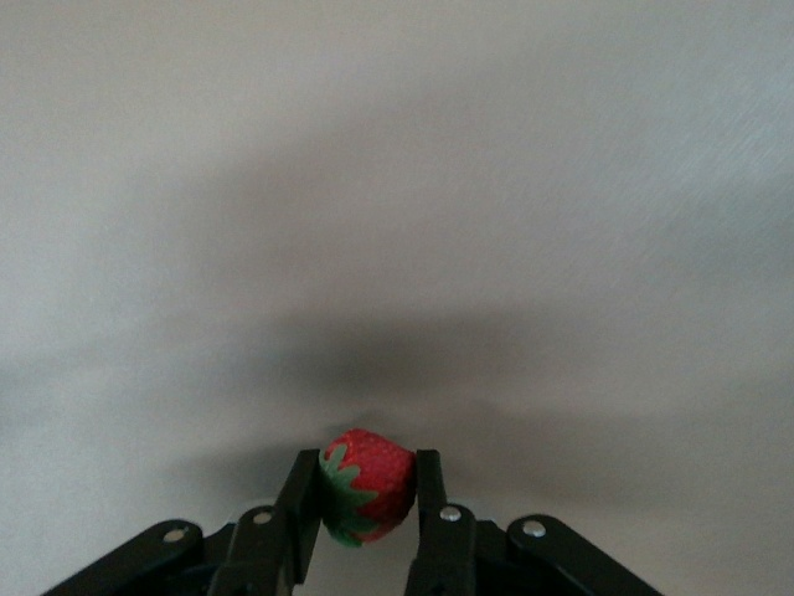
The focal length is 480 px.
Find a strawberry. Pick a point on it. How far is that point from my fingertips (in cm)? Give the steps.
Where the fingertips would meet: pixel (368, 474), depth ≈ 16.4 cm
Strawberry: pixel (367, 487), depth ≈ 13.3 cm
Forward = object depth - fingertip depth = 13.3 - 16.4 = -3.1 cm
Right of the fingertips ≈ 0.2 cm
Down from the fingertips ≈ -0.8 cm
Distance = √(forward² + right² + down²) = √((-3.1)² + 0.2² + (-0.8)²) = 3.2 cm
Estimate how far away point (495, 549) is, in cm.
11.0
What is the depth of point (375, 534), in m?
0.136
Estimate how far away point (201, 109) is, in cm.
21.3
